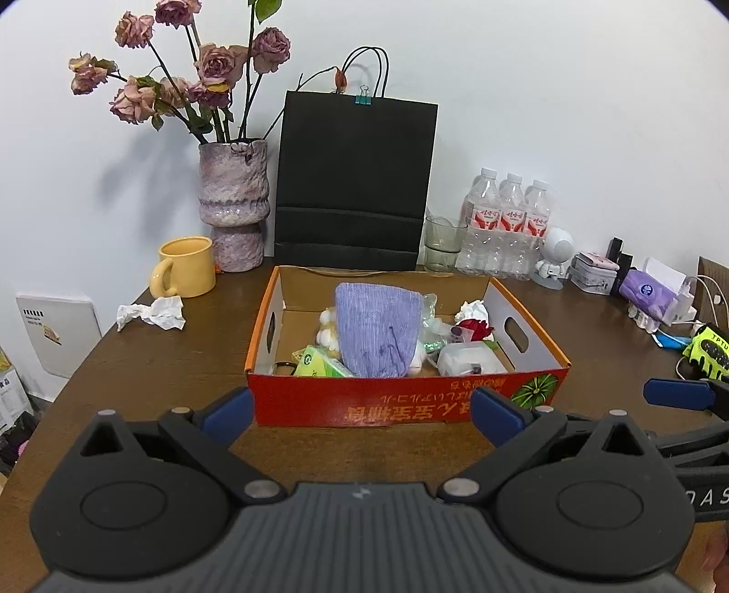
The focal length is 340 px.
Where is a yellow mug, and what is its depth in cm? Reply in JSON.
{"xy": [186, 268], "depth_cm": 48.5}
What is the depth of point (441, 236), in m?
0.635
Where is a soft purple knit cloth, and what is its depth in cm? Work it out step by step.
Position in the image: (378, 319)
Endpoints: (337, 329), (418, 331)
Apparent size = √((418 − 337)² + (331 − 329)²) = 81 px
Actual size ≈ 8.8 cm
Distance = focal length × actual size ÷ apparent size = 340 × 8.8 ÷ 81 = 36.9 cm
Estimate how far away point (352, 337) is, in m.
0.337
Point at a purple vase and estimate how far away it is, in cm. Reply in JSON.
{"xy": [233, 175], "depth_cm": 50.8}
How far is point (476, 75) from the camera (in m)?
0.540
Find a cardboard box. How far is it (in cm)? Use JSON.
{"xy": [297, 293], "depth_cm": 48.9}
